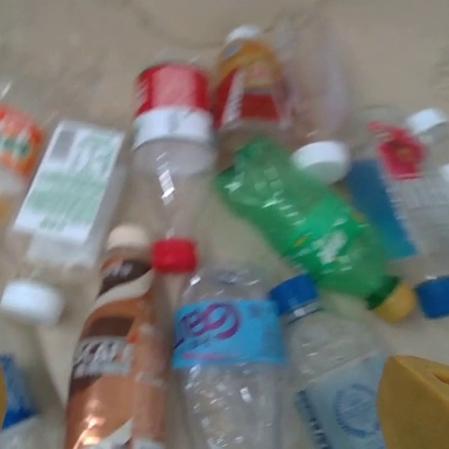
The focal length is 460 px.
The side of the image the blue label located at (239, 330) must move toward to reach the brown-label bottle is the left.
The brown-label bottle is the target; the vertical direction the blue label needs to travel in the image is down.
